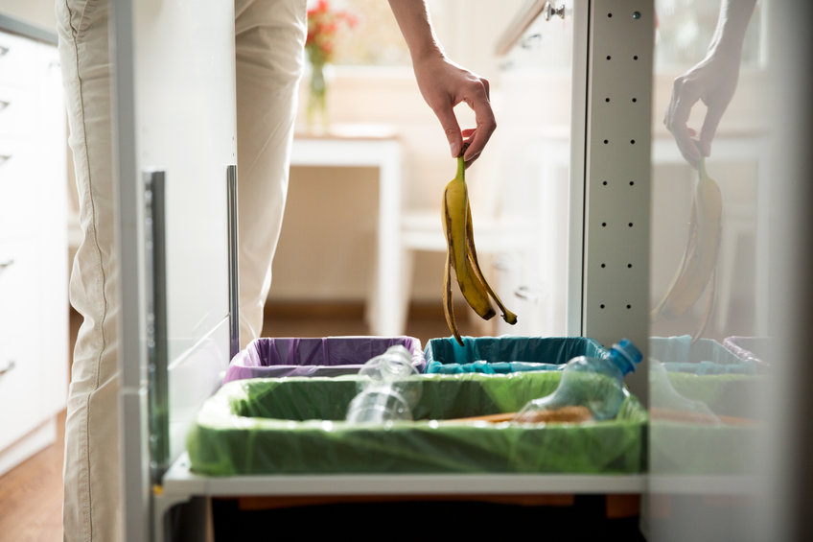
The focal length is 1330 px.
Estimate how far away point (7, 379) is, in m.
2.107
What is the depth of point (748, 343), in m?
1.115
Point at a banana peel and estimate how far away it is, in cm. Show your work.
Position in the image: (465, 256)
Edges: (461, 153), (461, 344)
Size in the image = 344 - 153 = 191 px
Actual size ≈ 20.9 cm
Depth = focal length × actual size / size in the image = 1330 × 20.9 / 191 = 145.5 cm
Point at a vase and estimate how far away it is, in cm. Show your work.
Position in the image: (317, 100)
Edges: (317, 64), (317, 131)
Size in the image = 131 - 64 = 67 px
Actual size ≈ 18.4 cm
Depth = focal length × actual size / size in the image = 1330 × 18.4 / 67 = 365.3 cm
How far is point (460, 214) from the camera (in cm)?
144.0
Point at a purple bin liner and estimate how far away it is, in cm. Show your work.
Position in the image: (315, 355)
Edges: (229, 365), (421, 347)
Size in the image = √((421 - 229)² + (365 - 347)²) = 193 px
Actual size ≈ 22.6 cm
Depth = focal length × actual size / size in the image = 1330 × 22.6 / 193 = 155.7 cm
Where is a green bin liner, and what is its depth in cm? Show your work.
Position in the image: (406, 448)
Edges: (191, 429), (643, 433)
Size in the image = √((643 - 191)² + (433 - 429)²) = 452 px
Actual size ≈ 41.1 cm
Depth = focal length × actual size / size in the image = 1330 × 41.1 / 452 = 120.9 cm
